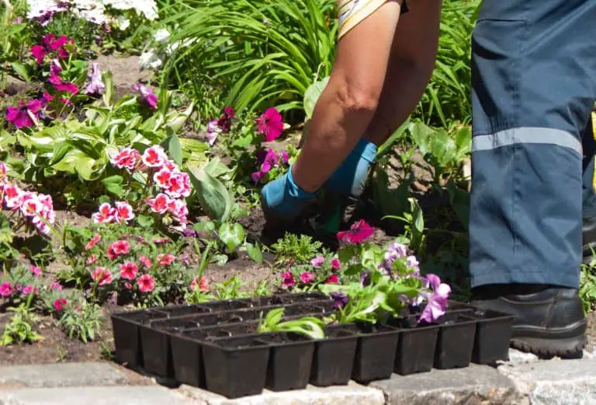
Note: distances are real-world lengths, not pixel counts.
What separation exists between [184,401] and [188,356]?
21 centimetres

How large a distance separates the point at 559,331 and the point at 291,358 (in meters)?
1.28

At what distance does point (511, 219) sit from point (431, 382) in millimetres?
716

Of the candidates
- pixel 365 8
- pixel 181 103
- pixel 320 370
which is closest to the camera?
pixel 320 370

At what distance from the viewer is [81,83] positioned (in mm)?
8930

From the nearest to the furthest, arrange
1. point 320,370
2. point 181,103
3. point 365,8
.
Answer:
point 320,370 → point 365,8 → point 181,103

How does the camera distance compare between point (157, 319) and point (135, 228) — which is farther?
point (135, 228)

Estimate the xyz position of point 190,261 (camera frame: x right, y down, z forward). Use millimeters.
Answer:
(-369, 203, 6898)

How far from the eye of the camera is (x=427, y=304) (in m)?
5.40

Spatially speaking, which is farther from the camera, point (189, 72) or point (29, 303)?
point (189, 72)

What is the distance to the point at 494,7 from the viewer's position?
19.5 feet

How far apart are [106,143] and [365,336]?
2.72 metres

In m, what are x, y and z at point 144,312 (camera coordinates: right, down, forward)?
(-0.41, 0.29, 5.32)

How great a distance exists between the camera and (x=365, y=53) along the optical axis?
19.2 ft

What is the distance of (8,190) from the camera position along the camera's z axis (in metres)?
6.14

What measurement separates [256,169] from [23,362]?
11.1 ft

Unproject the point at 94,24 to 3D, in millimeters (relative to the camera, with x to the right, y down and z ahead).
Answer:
(-1063, -928, 10477)

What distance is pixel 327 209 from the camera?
7367 mm

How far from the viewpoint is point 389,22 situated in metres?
5.89

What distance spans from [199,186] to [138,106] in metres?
1.57

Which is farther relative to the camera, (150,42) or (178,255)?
(150,42)

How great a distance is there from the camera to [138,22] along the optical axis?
1118cm

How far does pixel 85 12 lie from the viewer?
10477 millimetres
